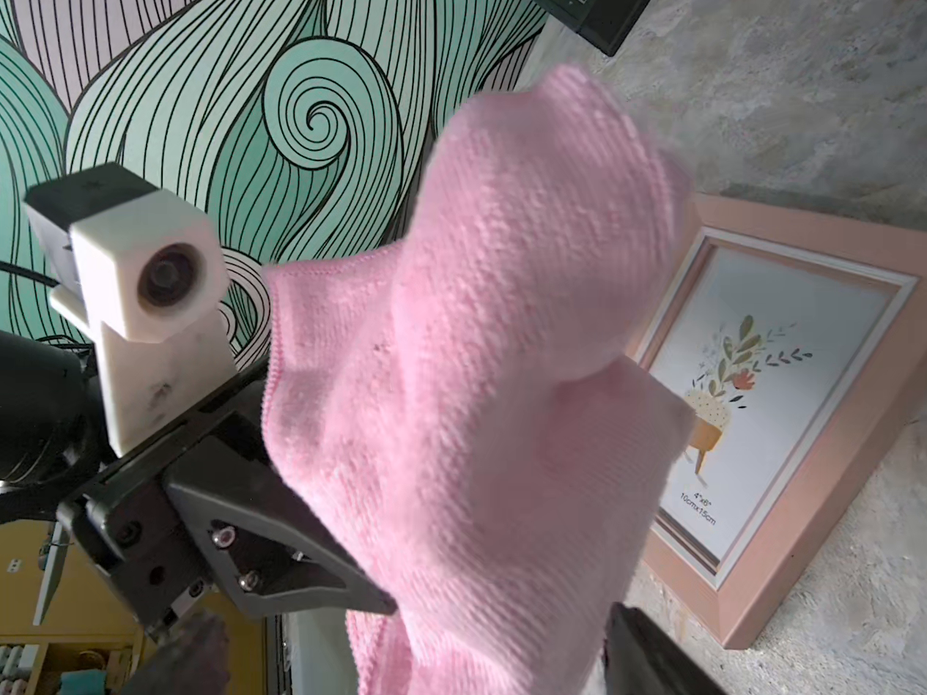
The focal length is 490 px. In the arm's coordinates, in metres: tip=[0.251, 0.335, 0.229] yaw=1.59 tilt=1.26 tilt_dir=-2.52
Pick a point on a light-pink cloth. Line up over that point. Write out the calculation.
Light-pink cloth: at (407, 332)
Where the gripper would land: (889, 626)
Offset right in the picture ≈ 0.022 m, after correcting for the viewing angle (in raw pixels, the point is left of the landing spot)
Offset up in the picture ≈ 0.049 m
Picture right, in the arm's axes = (cos(yaw), sin(yaw)) = (cos(1.59), sin(1.59)) = (-0.019, 1.000)
Picture up, in the arm's axes = (-sin(yaw), cos(yaw)) = (-1.000, -0.019)
Move = offset right * picture right + offset up * picture up = 0.022 * (-0.019, 1.000) + 0.049 * (-1.000, -0.019) = (-0.049, 0.021) m
New position = tip + move = (0.251, 0.335) + (-0.049, 0.021) = (0.202, 0.356) m
Distance to move = sqrt((-0.049)^2 + 0.021^2) = 0.053 m
Lined up already (within 0.02 m)? 0.053 >= 0.02, so no
